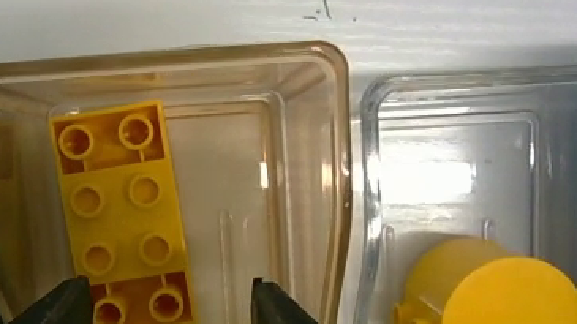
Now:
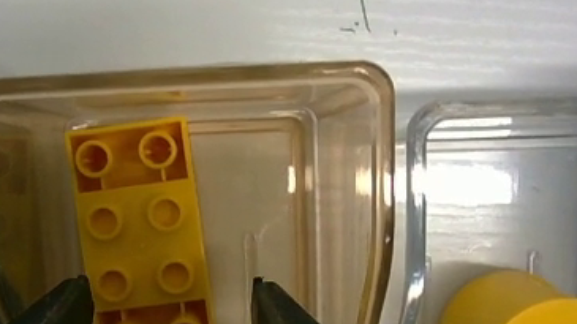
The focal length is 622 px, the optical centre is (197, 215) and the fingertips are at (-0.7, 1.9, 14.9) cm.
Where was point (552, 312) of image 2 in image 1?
[504, 272]
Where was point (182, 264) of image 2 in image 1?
[162, 238]
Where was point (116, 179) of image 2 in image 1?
[97, 160]
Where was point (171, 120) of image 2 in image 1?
[148, 104]
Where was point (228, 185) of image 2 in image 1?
[202, 164]
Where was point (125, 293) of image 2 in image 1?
[109, 267]
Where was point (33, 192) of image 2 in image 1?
[20, 176]
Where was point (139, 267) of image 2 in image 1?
[122, 242]
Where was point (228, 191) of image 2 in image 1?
[202, 169]
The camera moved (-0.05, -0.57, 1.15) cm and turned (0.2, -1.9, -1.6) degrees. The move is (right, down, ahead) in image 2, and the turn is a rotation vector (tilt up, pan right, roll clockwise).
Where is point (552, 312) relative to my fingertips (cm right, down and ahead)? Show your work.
Same point in image 1: (504, 272)
Lens distortion: small
Without the rotation = (504, 272) rotated by (-0.2, 1.9, 1.6) degrees = (528, 284)
Shift in y = 284 − 312 = -28 px
Pixels from centre = 284 − 215 = 69 px
Depth = (focal length × move down − pixels from centre × move ahead) / shift = (622 × (-0.57) − 69 × 1.15) / (-28) = (-354.54 − 79.35) / (-28) = -433.89 / (-28) = 15.5 cm
Right of the camera ≈ 9.0 cm
Down from the camera ≈ 2.4 cm
Offset = (right, down, depth) − fingertips = (9.0, 2.4, 15.5) − (-0.7, 1.9, 14.9) = (9.7, 0.5, 0.6) cm
If I closed now, would that point be between the fingertips? no
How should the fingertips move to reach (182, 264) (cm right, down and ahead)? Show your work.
Same point in image 1: (162, 238)
Lens distortion: small
Without the rotation = (162, 238) rotated by (-0.2, 1.9, 1.6) degrees = (182, 239)
Shift in y = 239 − 264 = -25 px
Pixels from centre = 239 − 215 = 24 px
Depth = (focal length × move down − pixels from centre × move ahead) / shift = (622 × (-0.57) − 24 × 1.15) / (-25) = (-354.54 − 27.6) / (-25) = -382.14 / (-25) = 15.3 cm
Right of the camera = (x − centre x) × depth / focal length = (182 − 197) × 15.3 / 622 = -0.4 cm
Down from the camera = (y − centre y) × depth / focal length = (264 − 215) × 15.3 / 622 = 1.2 cm
Offset = (right, down, depth) − fingertips = (-0.4, 1.2, 15.3) − (-0.7, 1.9, 14.9) = (0.3, -0.7, 0.4) cm
If I closed now, would that point be between the fingertips? maybe
